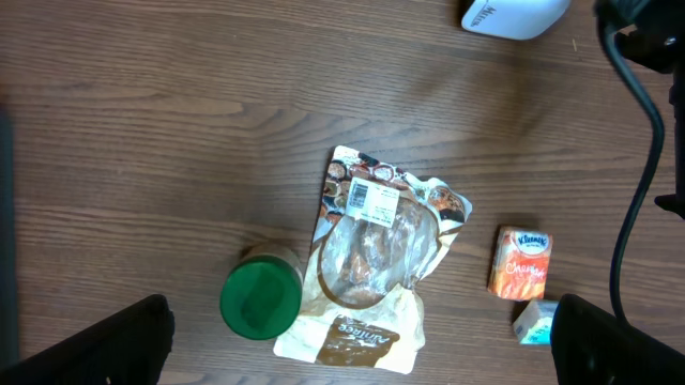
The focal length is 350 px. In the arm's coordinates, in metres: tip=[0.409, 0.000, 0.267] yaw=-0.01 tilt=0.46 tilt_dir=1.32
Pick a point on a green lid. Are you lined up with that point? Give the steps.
Green lid: at (262, 287)
Going straight down, the gripper lands at: (312, 221)
Gap right in the image ≈ -0.042 m
Gap up in the image ≈ -0.045 m
Image right, in the arm's axes = (cos(yaw), sin(yaw)) = (cos(-0.01), sin(-0.01)) = (1.000, -0.010)
Image up, in the arm's axes = (-sin(yaw), cos(yaw)) = (0.010, 1.000)
Move = gap right × image right + gap up × image up = -0.042 × (1.000, -0.010) + (-0.045) × (0.010, 1.000) = (-0.042, -0.045) m
Goal = tip + move = (0.409, 0.000) + (-0.042, -0.045) = (0.367, -0.045) m
Length of the move = √((-0.042)² + (-0.045)²) = 0.062 m
Lined up (within 0.02 m)? 0.062 ≥ 0.02, so no
